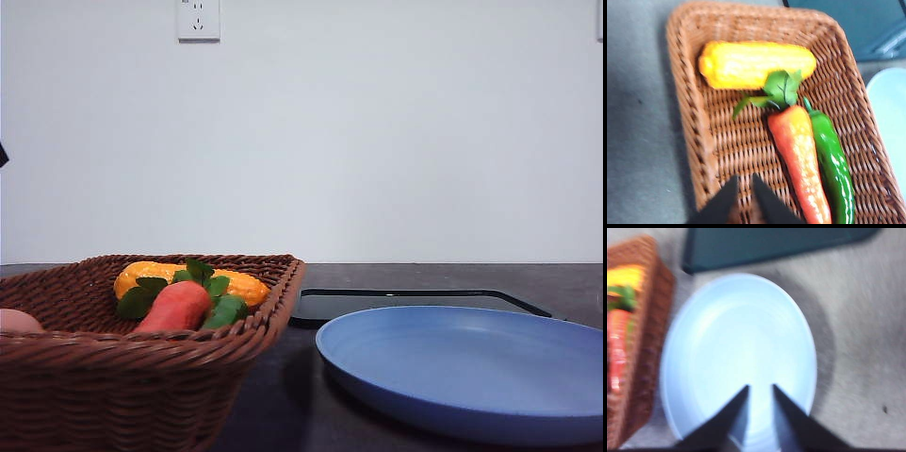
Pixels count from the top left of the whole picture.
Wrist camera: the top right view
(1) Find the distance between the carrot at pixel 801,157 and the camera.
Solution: 260 mm
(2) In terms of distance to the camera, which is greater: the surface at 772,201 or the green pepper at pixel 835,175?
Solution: the green pepper at pixel 835,175
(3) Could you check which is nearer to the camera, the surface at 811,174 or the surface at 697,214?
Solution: the surface at 697,214
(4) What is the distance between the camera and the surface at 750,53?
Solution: 249 mm
